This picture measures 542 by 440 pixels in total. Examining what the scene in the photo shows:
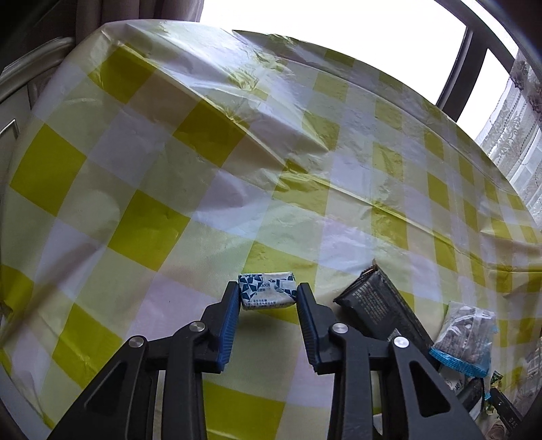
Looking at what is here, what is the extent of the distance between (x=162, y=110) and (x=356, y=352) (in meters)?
0.208

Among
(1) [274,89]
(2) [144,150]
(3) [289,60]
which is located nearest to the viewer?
(2) [144,150]

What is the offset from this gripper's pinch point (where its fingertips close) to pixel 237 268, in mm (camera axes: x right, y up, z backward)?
(-22, 9, -20)

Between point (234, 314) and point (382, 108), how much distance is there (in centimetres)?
38.2

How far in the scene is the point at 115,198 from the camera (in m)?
0.137

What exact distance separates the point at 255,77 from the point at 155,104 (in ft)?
0.519

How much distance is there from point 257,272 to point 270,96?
0.219m

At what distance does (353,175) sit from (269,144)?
113 mm

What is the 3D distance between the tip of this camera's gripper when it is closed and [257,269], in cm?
2.5

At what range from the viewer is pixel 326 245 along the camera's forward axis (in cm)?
18.1

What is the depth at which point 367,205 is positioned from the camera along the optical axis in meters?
0.221

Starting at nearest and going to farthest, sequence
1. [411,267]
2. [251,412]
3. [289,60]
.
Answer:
[251,412]
[411,267]
[289,60]

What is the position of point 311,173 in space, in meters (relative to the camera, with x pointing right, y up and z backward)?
(0.050, 0.068, -0.227)

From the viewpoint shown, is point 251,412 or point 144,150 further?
point 144,150

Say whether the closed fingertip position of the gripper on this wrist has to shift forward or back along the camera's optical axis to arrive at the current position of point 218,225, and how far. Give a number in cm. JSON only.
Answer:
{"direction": "forward", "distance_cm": 3.8}

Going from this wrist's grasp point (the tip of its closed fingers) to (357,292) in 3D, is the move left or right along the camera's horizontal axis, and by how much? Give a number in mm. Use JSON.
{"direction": "right", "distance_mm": 67}

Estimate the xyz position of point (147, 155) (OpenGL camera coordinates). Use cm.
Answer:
(-10.1, 6.6, -14.7)

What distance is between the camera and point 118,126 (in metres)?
0.124

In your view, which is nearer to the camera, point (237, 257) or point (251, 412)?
point (251, 412)

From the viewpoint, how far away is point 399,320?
0.431 feet

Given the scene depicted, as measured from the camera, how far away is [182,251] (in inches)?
5.81

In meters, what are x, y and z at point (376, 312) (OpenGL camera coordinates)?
(0.082, -0.059, -0.133)

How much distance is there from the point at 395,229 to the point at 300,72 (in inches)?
11.37

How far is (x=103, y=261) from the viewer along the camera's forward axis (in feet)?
0.410

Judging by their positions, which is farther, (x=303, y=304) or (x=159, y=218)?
(x=159, y=218)

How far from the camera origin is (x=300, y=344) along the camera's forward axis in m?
0.126

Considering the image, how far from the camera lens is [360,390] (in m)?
0.042
